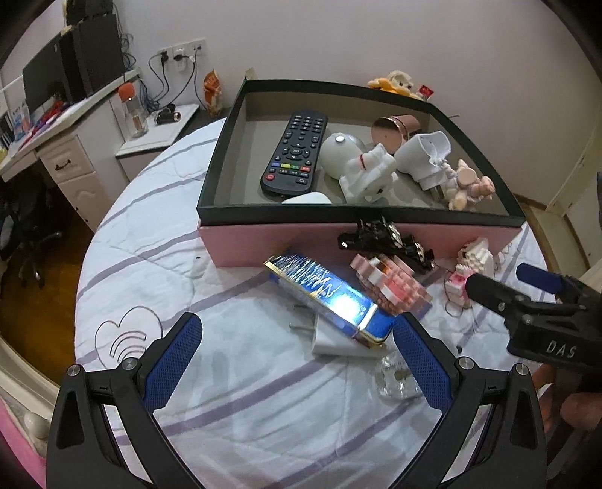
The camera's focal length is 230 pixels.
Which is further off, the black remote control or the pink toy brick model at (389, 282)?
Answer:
I think the black remote control.
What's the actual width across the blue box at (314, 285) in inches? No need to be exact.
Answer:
Maybe 1 inch.
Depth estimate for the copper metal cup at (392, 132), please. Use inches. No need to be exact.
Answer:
9 inches from the camera.
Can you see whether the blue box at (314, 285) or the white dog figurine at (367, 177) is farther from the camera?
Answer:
I think the white dog figurine.
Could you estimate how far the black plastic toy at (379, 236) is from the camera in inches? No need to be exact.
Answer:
It's 5 inches away.
